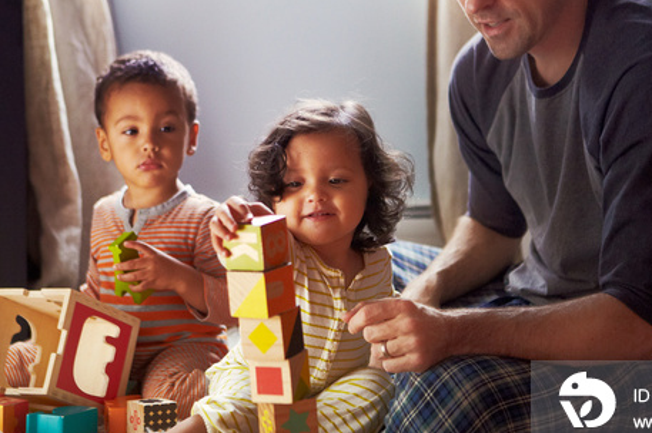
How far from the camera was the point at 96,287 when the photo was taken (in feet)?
5.63

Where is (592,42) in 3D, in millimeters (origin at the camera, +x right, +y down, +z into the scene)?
(380, -249, 1317)

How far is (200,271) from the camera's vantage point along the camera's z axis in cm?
162

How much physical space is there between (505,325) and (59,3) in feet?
4.76

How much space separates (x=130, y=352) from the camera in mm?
1514

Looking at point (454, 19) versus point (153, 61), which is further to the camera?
point (454, 19)

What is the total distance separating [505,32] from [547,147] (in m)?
0.19

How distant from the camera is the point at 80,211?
7.09ft

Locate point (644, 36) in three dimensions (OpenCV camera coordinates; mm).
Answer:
(429, -243, 1249)

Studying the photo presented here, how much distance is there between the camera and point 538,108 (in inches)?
55.4

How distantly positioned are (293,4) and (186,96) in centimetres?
80

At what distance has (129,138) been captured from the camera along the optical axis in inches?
65.3

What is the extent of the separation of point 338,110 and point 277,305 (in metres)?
0.49

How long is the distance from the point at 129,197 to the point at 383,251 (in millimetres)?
555

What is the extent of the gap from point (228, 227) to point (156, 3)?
1.50 metres

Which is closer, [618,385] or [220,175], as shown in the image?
[618,385]

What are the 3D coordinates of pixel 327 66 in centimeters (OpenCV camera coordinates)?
(0, -40, 247)

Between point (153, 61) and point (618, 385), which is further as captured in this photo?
point (153, 61)

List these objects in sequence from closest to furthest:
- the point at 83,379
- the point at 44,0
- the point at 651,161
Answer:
the point at 651,161 → the point at 83,379 → the point at 44,0

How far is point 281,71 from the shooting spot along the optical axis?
2436 mm

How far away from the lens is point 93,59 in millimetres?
2211

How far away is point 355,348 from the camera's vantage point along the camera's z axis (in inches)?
53.5

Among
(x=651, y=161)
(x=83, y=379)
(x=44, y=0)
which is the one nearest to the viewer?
(x=651, y=161)
